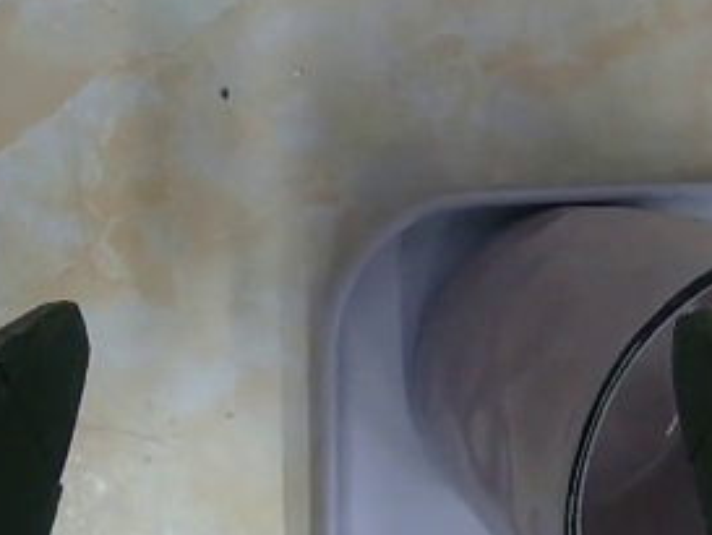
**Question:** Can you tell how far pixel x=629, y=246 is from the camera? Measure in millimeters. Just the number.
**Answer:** 196

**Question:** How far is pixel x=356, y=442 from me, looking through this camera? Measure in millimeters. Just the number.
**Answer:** 252

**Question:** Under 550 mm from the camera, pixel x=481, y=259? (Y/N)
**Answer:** Y

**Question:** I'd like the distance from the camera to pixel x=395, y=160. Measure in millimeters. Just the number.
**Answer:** 245

